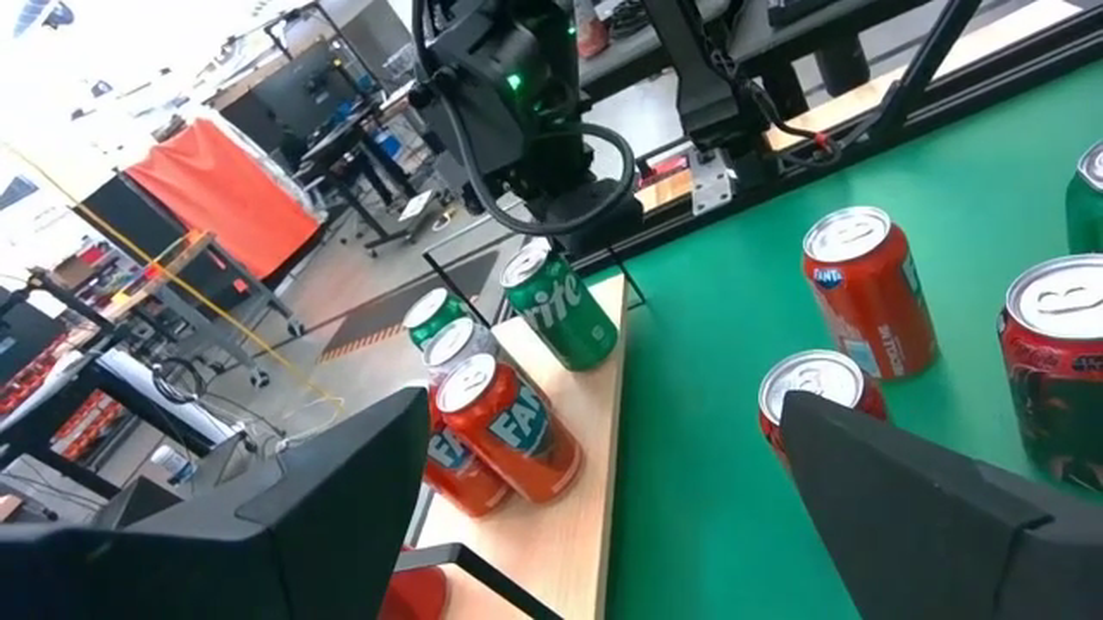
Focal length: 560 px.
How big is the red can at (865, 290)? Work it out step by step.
True size ≈ 12.6 cm
Opposite edges: (841, 211), (893, 377)
Size in the image = √((893 − 841)² + (377 − 211)²) = 174 px
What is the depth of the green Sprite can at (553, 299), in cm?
53.1
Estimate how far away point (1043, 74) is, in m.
0.540
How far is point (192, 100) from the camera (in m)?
5.102
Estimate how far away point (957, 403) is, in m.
0.372
